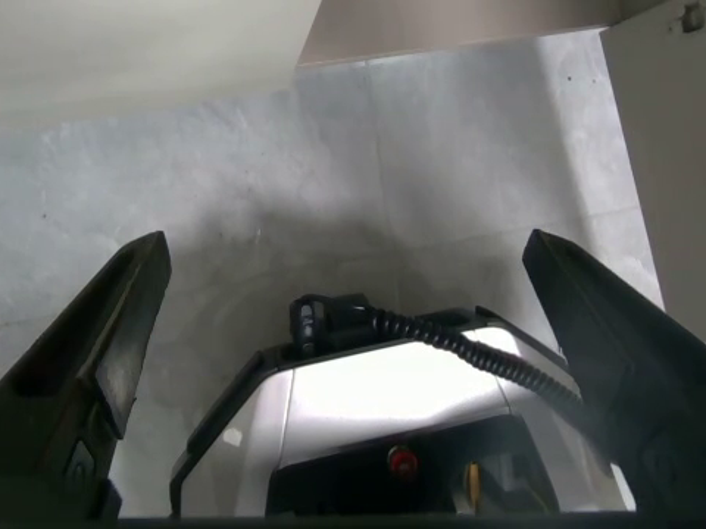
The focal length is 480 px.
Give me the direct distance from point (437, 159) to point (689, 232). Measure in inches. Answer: 12.3 inches.
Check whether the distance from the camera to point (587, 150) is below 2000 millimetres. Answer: Yep.
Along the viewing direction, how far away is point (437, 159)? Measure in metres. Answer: 0.693 metres.
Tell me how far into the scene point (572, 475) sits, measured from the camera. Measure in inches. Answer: 20.6 inches.
